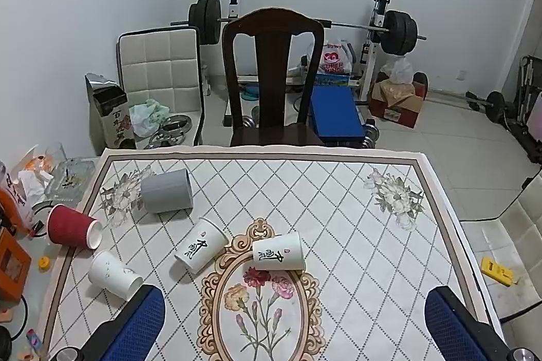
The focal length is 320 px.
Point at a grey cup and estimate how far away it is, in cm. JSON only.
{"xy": [163, 193], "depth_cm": 60.7}
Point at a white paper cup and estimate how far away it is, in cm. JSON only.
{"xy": [280, 253], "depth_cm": 54.7}
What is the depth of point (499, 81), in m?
2.545
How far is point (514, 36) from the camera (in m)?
2.168
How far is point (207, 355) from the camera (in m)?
0.464
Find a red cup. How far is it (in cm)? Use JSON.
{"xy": [72, 228], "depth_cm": 52.6}
